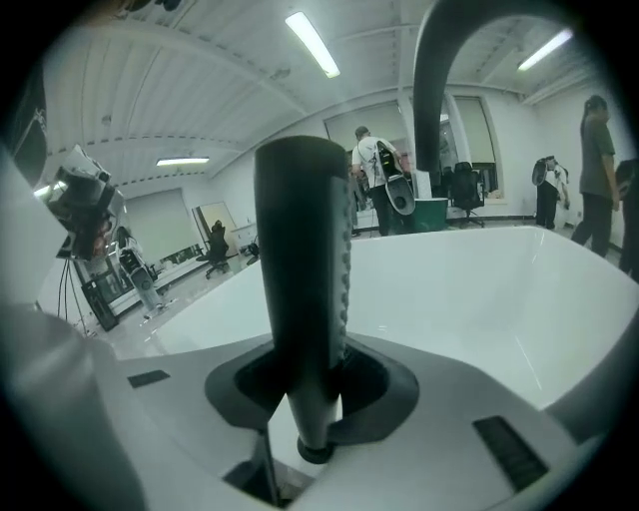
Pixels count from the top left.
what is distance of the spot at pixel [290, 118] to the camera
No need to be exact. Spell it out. two hundred thirty-two centimetres
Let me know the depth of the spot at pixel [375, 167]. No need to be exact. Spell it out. one hundred forty-eight centimetres
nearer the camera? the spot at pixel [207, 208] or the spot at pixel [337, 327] the spot at pixel [337, 327]
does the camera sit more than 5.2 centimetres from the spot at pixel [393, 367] yes
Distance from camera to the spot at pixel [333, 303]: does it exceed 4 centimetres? yes
